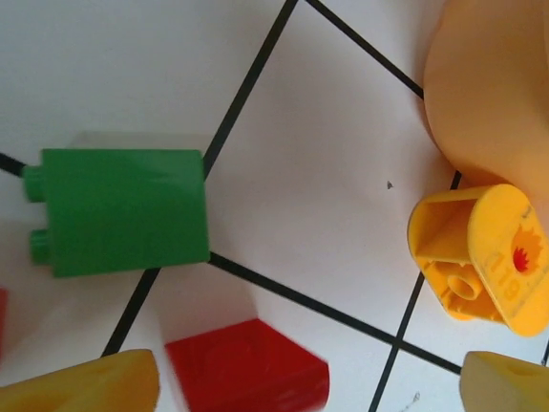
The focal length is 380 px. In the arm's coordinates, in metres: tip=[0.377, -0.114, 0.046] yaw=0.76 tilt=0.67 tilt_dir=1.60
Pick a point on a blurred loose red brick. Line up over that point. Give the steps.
Blurred loose red brick: at (253, 382)
Where the gripper would land: (309, 369)
Offset right in the image ~ -0.016 m
Offset up in the image ~ 0.000 m
Image right, in the arm's axes = (cos(yaw), sin(yaw)) = (cos(0.76), sin(0.76)) = (0.725, 0.689)
Image up, in the arm's axes = (-sin(yaw), cos(yaw)) = (-0.689, 0.725)
Move = offset right * image right + offset up * image up = -0.016 * (0.725, 0.689) + 0.000 * (-0.689, 0.725) = (-0.012, -0.011) m
Goal = tip + move = (0.377, -0.114) + (-0.012, -0.011) = (0.365, -0.125) m
Length of the move = sqrt((-0.012)**2 + (-0.011)**2) = 0.016 m
Already lined up (within 0.02 m)? 0.016 < 0.02, so yes
